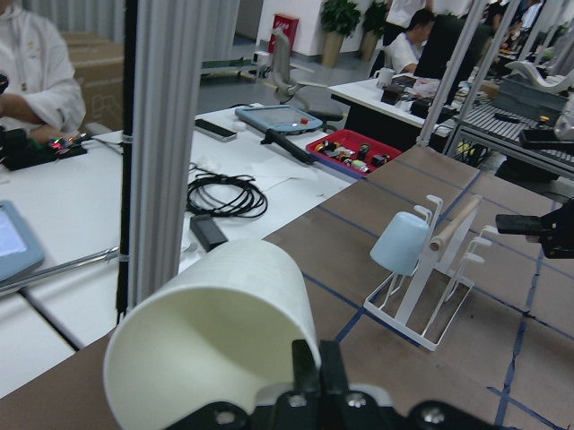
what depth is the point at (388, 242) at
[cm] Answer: 67.5 cm
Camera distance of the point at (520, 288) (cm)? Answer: 85.4 cm
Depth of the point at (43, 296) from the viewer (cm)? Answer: 67.7 cm
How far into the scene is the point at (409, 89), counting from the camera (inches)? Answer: 94.3 in
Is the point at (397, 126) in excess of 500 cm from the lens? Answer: Nope
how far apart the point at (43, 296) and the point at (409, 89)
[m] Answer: 2.213 m
